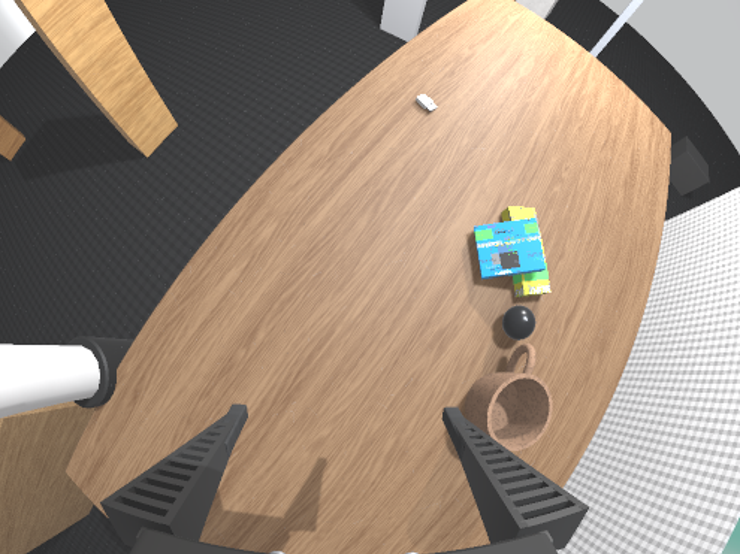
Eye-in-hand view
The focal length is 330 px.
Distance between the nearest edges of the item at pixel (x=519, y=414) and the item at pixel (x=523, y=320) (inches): 0.3 inches
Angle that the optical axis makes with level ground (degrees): 77 deg
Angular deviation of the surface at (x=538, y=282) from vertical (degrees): 90 deg
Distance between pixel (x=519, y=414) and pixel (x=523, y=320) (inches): 4.5 inches
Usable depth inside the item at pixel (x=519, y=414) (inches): 2.4 inches
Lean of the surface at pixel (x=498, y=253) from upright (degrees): 65 deg
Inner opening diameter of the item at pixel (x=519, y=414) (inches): 2.8 inches
